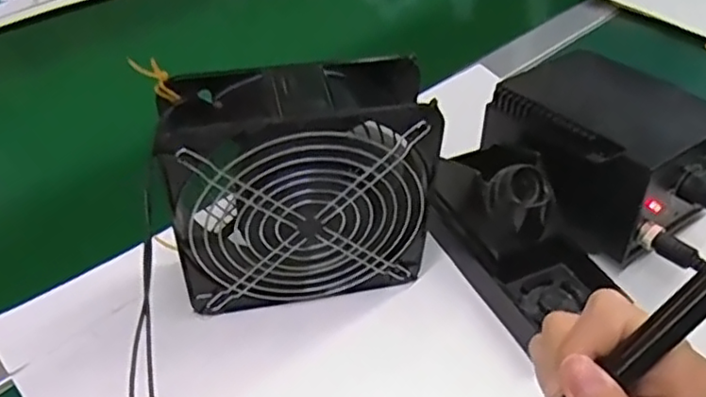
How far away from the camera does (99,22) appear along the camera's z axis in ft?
3.573

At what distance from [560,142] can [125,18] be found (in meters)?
0.870

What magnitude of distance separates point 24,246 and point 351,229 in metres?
0.940

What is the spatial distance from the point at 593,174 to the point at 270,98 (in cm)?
23.0

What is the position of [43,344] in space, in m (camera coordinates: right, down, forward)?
(-0.187, 0.088, 0.393)

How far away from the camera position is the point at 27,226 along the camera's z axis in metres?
1.134

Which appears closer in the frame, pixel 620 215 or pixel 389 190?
pixel 389 190

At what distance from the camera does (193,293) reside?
0.402 meters

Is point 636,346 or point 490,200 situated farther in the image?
point 490,200

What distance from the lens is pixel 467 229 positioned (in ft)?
1.484

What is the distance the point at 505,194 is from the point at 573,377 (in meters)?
0.179

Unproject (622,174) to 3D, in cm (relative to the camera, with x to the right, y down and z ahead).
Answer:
(17.4, -1.6, 42.0)

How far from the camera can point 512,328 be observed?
411 mm

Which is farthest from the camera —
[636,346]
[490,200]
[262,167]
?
[490,200]

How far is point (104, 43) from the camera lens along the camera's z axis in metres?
1.104

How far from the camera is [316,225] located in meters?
0.380

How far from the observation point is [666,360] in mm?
257

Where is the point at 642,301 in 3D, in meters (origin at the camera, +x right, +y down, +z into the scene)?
(0.203, 0.072, 0.458)

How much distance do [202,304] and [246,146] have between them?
0.423 feet

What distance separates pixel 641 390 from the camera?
0.863 feet

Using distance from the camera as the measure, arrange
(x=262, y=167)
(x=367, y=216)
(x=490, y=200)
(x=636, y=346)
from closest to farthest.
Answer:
(x=636, y=346)
(x=262, y=167)
(x=367, y=216)
(x=490, y=200)

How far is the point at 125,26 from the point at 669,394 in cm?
105.3
